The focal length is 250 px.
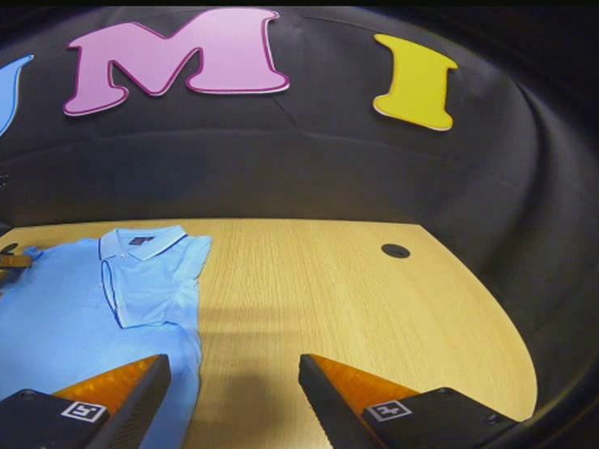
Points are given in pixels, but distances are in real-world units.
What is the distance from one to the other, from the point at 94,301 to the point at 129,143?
33.6 centimetres

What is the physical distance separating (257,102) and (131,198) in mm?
356

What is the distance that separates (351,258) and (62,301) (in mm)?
477

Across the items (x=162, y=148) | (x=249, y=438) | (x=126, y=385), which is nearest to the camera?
(x=126, y=385)

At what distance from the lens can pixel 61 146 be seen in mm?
302

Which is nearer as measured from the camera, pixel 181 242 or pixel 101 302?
pixel 101 302

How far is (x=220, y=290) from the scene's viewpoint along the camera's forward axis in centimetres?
30.0

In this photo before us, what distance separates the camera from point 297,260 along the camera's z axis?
1.288 ft

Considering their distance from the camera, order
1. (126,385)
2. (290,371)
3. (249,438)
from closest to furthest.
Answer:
(126,385) < (249,438) < (290,371)

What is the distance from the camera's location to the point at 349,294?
0.324 meters

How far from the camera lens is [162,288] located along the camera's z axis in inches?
11.13

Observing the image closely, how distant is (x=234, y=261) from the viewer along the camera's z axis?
370 millimetres

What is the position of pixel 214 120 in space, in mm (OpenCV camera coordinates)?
(-130, -218, 381)

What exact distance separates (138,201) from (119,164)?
117 millimetres

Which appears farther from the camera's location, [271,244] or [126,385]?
[271,244]

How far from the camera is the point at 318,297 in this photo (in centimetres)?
31.3

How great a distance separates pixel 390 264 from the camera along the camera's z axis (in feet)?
1.351

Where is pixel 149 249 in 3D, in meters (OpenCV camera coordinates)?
(-0.254, 0.042, 0.366)

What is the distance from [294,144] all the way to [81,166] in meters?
0.451

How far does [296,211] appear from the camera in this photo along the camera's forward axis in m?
0.544

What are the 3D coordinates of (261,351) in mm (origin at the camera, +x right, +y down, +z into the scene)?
(-33, 145, 218)

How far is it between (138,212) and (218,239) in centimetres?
23.1
